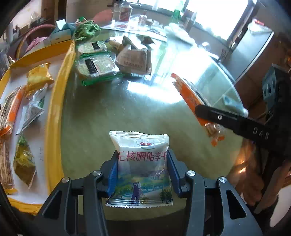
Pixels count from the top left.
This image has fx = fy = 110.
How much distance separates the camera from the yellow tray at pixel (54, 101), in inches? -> 4.0
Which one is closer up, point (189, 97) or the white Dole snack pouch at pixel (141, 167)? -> white Dole snack pouch at pixel (141, 167)
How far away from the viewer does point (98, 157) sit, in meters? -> 0.153
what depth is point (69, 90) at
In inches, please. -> 7.4
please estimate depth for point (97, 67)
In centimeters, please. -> 17.0
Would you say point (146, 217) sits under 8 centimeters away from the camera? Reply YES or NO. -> NO
